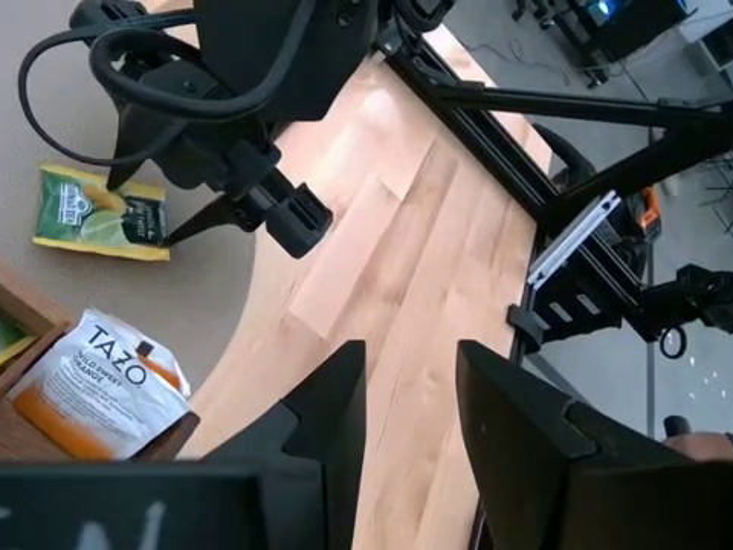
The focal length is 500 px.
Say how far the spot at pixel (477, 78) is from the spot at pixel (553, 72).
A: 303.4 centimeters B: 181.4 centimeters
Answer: A: 303.4 centimeters
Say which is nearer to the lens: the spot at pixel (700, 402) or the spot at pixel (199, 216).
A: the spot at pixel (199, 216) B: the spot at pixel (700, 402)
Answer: A: the spot at pixel (199, 216)
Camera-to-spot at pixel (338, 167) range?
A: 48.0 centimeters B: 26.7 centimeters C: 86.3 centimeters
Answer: A: 48.0 centimeters
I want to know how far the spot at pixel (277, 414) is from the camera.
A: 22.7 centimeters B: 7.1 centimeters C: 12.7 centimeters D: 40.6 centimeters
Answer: B: 7.1 centimeters
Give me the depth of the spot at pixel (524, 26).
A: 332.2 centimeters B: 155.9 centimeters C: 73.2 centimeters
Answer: A: 332.2 centimeters
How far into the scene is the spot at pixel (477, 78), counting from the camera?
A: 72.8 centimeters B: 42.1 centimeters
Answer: A: 72.8 centimeters
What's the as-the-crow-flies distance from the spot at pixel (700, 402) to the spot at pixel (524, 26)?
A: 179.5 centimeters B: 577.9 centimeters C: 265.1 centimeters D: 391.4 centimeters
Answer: C: 265.1 centimeters
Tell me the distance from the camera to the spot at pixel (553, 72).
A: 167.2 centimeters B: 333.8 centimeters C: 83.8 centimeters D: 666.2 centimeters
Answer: B: 333.8 centimeters
